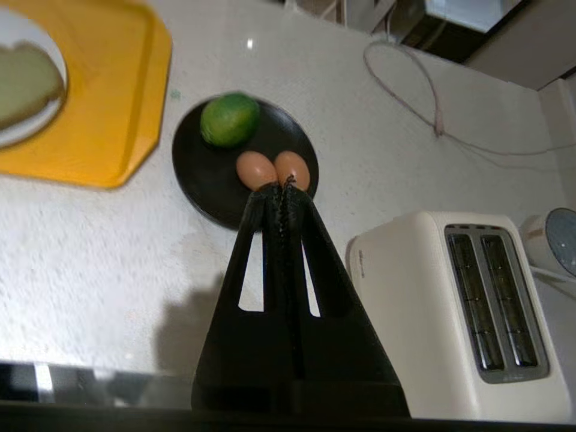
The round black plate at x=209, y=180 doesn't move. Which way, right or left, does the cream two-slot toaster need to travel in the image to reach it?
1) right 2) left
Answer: 2
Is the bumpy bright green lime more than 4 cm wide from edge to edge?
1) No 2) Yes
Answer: 2
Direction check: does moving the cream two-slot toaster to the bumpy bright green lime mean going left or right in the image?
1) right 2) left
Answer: 2
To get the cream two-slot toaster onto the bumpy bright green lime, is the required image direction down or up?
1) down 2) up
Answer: 2
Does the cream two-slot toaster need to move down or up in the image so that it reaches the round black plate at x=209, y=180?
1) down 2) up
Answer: 2
